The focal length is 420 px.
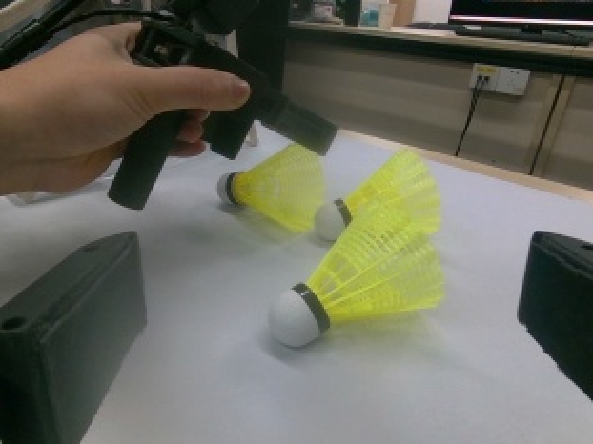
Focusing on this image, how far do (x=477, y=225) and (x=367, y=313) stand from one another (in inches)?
6.76

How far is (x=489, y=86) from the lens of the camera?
1338mm

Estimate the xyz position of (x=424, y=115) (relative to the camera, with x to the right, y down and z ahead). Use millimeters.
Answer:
(468, -391, 1514)

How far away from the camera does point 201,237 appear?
289 mm

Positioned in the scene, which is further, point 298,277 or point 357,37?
point 357,37

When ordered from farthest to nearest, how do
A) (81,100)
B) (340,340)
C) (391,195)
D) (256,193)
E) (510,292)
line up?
1. (256,193)
2. (391,195)
3. (510,292)
4. (340,340)
5. (81,100)

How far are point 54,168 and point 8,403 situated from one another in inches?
7.28

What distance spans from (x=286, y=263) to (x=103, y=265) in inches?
7.75

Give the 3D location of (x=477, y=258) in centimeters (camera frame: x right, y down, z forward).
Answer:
(12.4, 2.5, 28.3)

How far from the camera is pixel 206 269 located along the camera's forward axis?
25.4 centimetres

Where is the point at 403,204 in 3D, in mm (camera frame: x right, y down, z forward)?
(71, -11, 276)

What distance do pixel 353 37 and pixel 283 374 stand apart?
1596 millimetres

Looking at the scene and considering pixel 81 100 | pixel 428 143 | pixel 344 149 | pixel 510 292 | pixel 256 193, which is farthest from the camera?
pixel 428 143

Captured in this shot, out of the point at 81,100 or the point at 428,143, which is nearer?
the point at 81,100

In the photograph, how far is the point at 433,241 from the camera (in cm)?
30.2

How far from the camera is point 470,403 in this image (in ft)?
0.584

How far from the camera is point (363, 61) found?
157.7cm

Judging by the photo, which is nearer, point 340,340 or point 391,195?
point 340,340

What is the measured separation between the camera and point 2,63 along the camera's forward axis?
0.238 meters

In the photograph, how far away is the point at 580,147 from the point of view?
1.276 meters

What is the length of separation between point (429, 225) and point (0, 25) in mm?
288

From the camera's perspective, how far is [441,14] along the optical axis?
1.807m

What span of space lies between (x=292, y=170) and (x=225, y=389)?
6.70 inches
